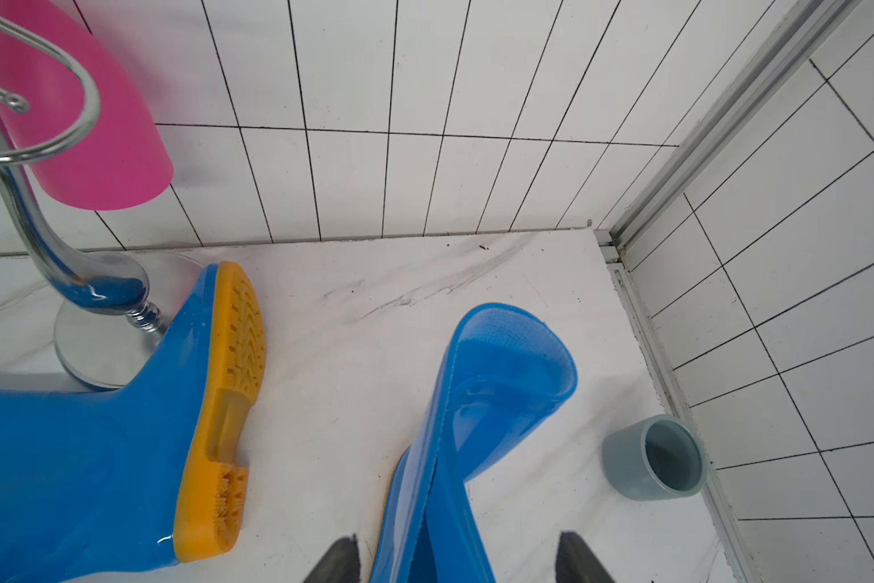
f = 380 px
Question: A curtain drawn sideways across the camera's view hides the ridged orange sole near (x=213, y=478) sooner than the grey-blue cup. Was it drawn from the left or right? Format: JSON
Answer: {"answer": "left"}

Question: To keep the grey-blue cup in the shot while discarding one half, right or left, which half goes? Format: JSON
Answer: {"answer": "left"}

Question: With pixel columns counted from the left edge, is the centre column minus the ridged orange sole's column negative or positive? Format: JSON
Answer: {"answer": "positive"}

